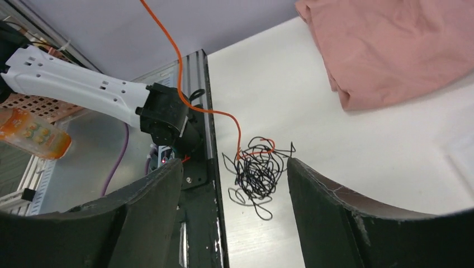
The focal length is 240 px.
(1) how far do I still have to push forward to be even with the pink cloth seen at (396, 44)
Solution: The fingertips would come level with the pink cloth seen at (396, 44) after a forward move of 32.2 centimeters.
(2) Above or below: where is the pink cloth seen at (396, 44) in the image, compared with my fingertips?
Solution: In the image, the pink cloth seen at (396, 44) is above the fingertips.
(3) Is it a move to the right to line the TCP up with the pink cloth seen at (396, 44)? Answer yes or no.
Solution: yes
